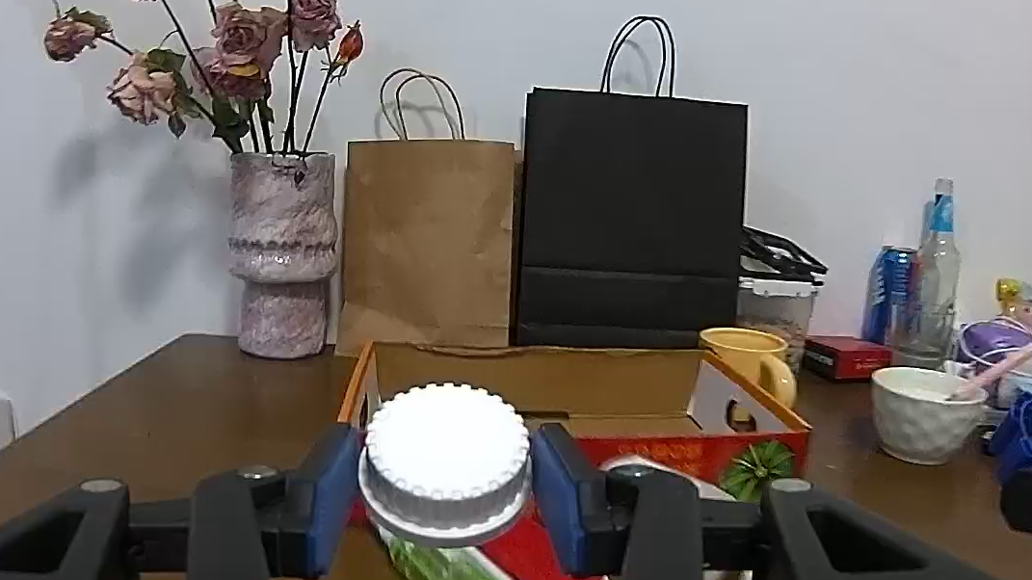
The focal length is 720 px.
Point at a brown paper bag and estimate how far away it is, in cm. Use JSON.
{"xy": [428, 206], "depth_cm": 85.1}
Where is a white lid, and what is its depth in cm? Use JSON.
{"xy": [797, 288], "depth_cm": 78.0}
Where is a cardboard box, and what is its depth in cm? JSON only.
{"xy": [674, 406], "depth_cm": 68.5}
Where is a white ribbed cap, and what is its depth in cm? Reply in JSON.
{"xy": [443, 462], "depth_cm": 14.2}
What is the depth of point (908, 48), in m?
0.833
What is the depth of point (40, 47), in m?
0.916
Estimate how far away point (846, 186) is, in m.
0.870
